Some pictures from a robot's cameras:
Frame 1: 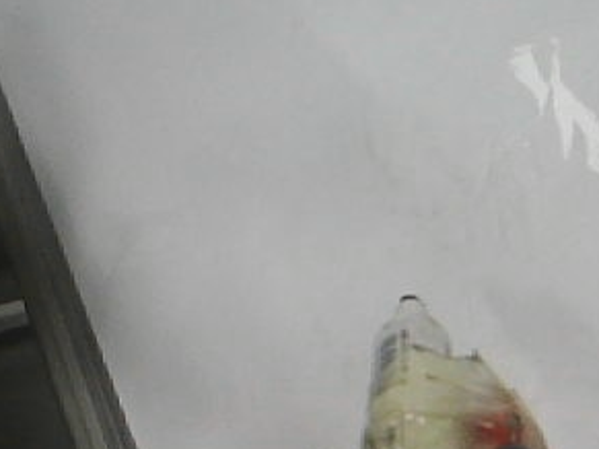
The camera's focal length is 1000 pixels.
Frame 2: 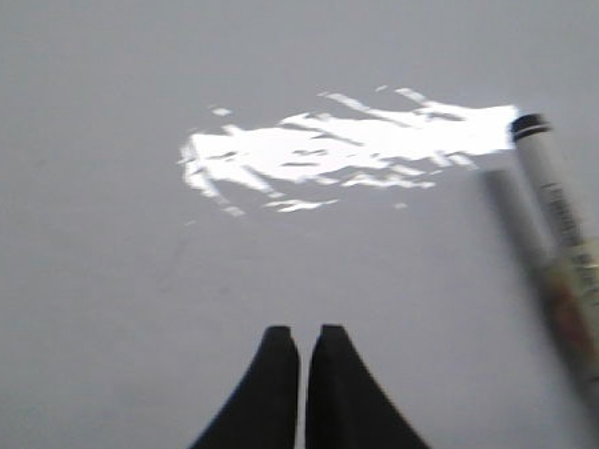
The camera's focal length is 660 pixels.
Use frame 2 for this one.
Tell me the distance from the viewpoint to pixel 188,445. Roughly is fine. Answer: 0.21 meters.
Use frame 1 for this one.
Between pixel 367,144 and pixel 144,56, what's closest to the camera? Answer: Pixel 367,144.
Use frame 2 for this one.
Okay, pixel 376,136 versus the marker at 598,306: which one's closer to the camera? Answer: The marker at 598,306.
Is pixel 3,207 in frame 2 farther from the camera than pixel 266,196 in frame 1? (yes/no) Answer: No.
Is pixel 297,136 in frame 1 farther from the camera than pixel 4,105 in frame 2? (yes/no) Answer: Yes.
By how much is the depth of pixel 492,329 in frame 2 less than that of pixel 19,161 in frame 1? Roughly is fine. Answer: 0.15 meters.
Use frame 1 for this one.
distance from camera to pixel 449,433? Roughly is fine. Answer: 0.12 meters.
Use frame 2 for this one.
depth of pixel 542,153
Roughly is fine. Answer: 0.24 meters.
